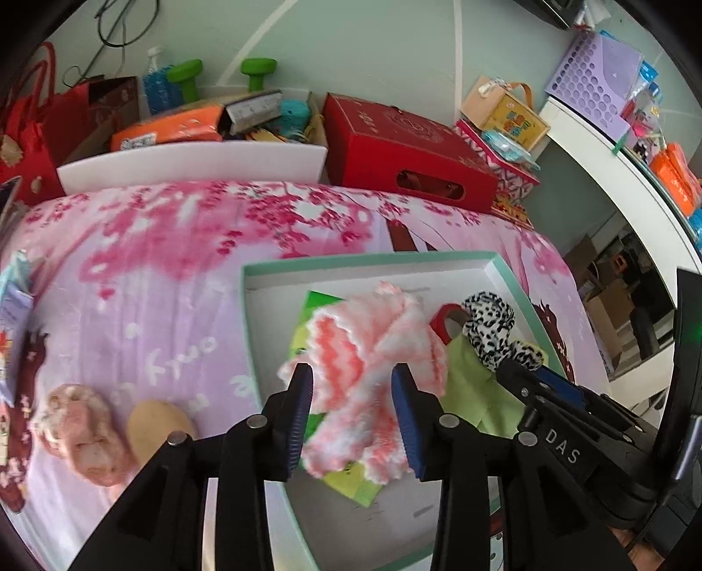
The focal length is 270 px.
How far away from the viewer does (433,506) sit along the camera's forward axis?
0.507 ft

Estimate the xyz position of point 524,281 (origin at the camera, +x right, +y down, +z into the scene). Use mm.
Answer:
(256, -31, 334)

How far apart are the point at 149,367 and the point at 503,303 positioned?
0.279 m

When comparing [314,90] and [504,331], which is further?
[314,90]

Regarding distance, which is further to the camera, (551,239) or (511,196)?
(551,239)

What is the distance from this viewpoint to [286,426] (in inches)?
3.00

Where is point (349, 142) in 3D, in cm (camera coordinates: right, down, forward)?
(0.0, -23.6, 34.9)

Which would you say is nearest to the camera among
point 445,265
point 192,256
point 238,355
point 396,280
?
point 238,355

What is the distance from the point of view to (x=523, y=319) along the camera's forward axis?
278 mm

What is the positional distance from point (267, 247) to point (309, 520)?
0.226 m

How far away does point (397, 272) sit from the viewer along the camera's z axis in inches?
10.31

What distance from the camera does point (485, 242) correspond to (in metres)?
0.353

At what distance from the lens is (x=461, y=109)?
52.8cm

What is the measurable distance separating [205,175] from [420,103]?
1.792ft

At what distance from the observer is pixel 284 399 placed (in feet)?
0.295

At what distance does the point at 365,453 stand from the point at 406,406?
0.069 m

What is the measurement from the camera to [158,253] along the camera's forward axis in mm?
201

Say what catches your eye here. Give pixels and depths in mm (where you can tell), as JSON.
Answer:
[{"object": "shallow box", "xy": [369, 259], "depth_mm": 236}, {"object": "pink flower sheet", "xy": [176, 263], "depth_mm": 202}, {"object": "light green cloth", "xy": [474, 387], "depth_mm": 189}, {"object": "red ring", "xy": [448, 320]}, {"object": "pink fuzzy slipper", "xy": [84, 431]}, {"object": "green packet", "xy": [320, 307]}]
